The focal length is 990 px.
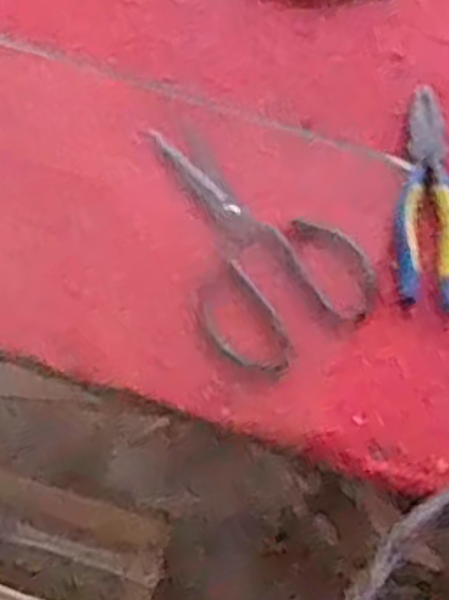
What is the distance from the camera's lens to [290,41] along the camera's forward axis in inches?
33.36

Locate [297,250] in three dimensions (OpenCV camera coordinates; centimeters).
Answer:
(5.8, -4.0, 78.0)

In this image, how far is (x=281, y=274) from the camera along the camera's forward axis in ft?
2.542

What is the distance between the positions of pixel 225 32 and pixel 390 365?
325 millimetres

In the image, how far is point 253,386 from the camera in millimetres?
746

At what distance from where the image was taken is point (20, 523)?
4.707 feet

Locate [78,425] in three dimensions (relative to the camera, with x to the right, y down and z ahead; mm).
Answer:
(-207, 177, 1428)

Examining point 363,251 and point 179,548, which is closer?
point 363,251

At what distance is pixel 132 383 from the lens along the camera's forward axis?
75.6 centimetres

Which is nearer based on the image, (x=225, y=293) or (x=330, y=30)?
(x=225, y=293)

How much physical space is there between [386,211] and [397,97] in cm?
11.5

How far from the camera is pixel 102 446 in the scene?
1.419 m

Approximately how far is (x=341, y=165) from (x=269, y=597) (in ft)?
2.502

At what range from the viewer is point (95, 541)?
4.677 ft

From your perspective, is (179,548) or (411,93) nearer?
(411,93)

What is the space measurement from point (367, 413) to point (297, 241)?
5.72 inches

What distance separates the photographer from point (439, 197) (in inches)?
31.17

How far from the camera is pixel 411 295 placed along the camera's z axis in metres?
0.768

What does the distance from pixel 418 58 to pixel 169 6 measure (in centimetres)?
22.3

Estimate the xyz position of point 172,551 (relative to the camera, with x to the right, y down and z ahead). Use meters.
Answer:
(-0.071, 0.350, 1.406)

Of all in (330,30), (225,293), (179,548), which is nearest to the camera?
(225,293)

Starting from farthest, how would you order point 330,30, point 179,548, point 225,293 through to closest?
1. point 179,548
2. point 330,30
3. point 225,293

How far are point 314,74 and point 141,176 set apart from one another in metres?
0.176
